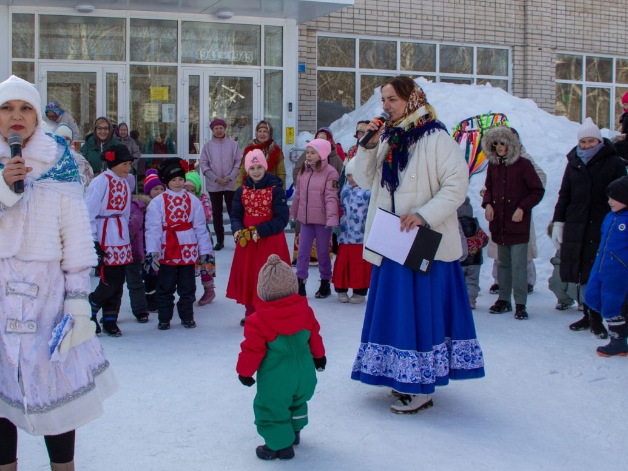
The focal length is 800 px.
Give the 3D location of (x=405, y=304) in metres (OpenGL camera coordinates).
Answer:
(0.52, -0.40, -4.66)

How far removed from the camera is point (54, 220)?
3.14 meters

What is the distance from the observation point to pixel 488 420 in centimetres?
469

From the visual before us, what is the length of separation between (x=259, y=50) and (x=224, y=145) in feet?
10.7

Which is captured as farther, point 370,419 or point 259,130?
point 259,130

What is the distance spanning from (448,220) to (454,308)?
20.6 inches

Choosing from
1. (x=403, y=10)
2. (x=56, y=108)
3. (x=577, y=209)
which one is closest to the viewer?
(x=577, y=209)

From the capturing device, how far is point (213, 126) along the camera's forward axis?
11.7 meters

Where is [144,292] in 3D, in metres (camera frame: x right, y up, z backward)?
(-1.54, -0.52, -7.20)

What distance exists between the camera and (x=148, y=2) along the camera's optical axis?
500 inches

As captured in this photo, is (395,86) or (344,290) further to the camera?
(344,290)

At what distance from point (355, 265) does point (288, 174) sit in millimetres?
6706

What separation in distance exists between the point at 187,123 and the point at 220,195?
275cm

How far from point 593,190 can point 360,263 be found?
2.30 meters

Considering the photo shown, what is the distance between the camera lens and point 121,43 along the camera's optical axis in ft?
43.5

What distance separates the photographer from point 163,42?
13541 millimetres

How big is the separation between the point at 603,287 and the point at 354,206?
2672mm

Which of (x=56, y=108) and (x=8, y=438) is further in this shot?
(x=56, y=108)

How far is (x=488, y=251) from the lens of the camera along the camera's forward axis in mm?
8292

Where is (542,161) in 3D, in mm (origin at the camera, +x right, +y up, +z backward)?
(3352, 1100, -11927)

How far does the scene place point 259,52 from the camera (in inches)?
557

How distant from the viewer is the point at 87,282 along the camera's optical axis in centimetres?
318

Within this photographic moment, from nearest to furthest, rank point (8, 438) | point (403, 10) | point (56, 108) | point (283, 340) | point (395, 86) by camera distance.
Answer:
1. point (8, 438)
2. point (283, 340)
3. point (395, 86)
4. point (56, 108)
5. point (403, 10)
